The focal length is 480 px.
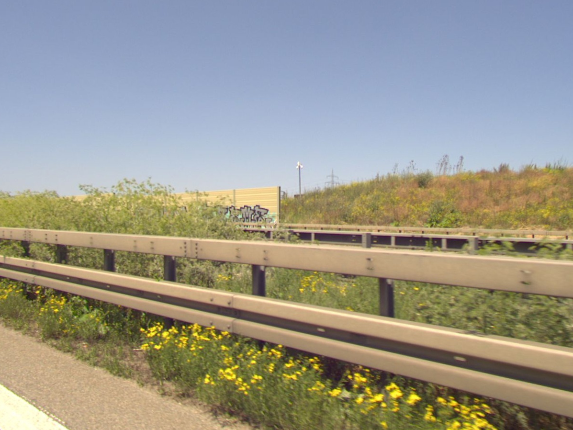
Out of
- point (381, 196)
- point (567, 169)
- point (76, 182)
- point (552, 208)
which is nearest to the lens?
point (76, 182)

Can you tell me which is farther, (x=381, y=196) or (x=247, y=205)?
(x=247, y=205)

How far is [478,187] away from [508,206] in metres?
3.62

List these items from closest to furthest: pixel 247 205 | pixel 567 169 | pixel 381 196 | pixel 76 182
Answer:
pixel 76 182, pixel 567 169, pixel 381 196, pixel 247 205

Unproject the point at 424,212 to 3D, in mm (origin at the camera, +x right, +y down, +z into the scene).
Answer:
(9084, -181, 31448)

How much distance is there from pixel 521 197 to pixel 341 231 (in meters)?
26.8

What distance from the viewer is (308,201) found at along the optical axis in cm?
3916

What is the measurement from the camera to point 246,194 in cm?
3892

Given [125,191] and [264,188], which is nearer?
[125,191]

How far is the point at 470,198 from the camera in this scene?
31301 millimetres

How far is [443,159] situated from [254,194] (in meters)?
15.2

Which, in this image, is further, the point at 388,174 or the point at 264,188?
the point at 388,174

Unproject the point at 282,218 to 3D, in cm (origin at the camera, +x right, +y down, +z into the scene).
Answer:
(-6, 4, 669)

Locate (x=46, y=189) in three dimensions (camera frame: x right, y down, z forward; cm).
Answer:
(-527, -54, 1048)

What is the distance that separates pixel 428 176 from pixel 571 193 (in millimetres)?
10208

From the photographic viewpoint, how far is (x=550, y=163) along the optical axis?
33987mm

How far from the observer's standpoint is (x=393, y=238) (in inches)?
238

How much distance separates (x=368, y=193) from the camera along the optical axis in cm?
3843

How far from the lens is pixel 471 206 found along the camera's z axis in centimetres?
2997

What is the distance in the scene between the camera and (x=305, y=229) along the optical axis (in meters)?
6.81

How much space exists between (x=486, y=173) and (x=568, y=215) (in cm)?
934

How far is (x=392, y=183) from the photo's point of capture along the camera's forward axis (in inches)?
1494

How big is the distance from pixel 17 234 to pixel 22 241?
0.82 metres
